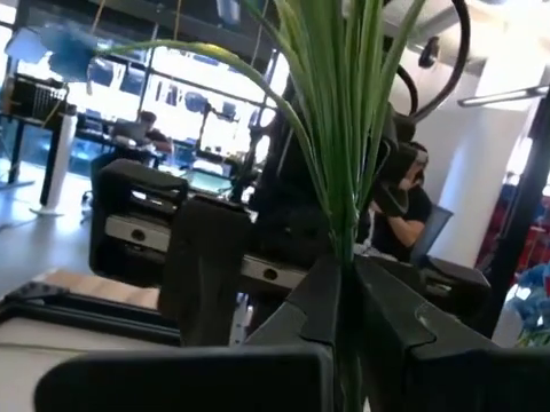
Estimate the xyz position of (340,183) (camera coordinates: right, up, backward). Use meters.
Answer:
(0.018, 0.006, -0.100)

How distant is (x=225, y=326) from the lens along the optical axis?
16.6 centimetres

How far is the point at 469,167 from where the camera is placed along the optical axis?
4.024 m

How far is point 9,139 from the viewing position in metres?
3.609

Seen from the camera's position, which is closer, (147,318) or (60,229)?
(147,318)

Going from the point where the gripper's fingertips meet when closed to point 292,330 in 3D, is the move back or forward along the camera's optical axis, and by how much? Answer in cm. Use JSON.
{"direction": "back", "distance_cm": 4.4}

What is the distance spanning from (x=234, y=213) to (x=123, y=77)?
3.949 m

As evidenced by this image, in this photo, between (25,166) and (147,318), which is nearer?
(147,318)

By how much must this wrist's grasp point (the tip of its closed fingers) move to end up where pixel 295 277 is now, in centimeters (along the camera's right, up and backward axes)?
(-1.2, -1.2, -6.1)

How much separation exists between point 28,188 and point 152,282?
4.102 m

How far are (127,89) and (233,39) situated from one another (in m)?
1.117

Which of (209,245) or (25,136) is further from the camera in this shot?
(25,136)

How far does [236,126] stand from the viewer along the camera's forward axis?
3747mm

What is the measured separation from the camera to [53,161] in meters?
3.287

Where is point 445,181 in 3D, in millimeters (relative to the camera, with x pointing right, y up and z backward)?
(1991, 288, -4164)

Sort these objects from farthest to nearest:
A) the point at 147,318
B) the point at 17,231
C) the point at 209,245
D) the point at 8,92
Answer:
the point at 8,92 → the point at 17,231 → the point at 147,318 → the point at 209,245

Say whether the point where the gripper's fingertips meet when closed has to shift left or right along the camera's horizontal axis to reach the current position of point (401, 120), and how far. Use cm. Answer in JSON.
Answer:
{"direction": "right", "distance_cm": 4.1}

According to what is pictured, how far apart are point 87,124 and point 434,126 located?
364.6cm

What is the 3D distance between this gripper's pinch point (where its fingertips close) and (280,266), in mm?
66

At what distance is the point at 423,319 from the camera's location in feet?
0.211

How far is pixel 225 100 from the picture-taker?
374.0 cm

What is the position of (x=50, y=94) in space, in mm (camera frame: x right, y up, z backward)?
(-1882, 944, -3329)

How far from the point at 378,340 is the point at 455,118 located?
4.663 m

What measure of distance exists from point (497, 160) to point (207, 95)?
124.60 inches

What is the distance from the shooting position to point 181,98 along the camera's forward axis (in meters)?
3.723

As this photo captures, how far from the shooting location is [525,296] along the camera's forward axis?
34.6cm

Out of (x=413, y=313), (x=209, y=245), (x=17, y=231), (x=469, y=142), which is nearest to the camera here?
(x=413, y=313)
